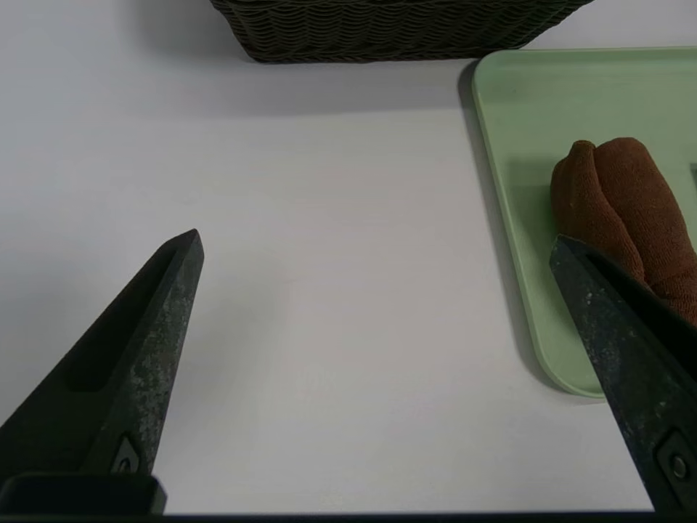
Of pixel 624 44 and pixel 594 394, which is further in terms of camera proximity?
pixel 624 44

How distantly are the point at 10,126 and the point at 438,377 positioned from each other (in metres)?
0.345

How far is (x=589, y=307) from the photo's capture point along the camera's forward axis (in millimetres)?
107

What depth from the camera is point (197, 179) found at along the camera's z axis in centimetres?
32.6

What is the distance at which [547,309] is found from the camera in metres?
0.310

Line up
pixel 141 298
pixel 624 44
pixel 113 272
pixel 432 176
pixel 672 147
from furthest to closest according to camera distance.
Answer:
pixel 624 44 > pixel 672 147 > pixel 432 176 > pixel 113 272 > pixel 141 298

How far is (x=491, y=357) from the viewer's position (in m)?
0.298

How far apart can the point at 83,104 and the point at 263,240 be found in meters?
0.175

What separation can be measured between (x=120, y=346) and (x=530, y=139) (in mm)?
349

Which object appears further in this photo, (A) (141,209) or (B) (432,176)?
(B) (432,176)

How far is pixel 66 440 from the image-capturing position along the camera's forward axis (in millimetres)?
65

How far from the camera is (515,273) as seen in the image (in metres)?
0.318

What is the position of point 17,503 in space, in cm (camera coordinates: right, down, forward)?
(-4.0, 2.9, 5.5)

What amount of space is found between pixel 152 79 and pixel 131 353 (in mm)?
334

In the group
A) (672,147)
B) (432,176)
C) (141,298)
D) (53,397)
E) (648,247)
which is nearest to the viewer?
(53,397)

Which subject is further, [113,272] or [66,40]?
[66,40]

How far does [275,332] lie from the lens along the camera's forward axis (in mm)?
292

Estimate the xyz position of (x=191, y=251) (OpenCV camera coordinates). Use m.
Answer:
(-0.039, -0.002, 0.115)

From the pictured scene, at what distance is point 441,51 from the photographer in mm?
368

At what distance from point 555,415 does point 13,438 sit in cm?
29.2

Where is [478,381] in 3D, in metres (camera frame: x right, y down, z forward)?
(0.081, 0.075, 0.291)

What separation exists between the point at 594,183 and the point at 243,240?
0.224m

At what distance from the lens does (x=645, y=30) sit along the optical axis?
1.375ft
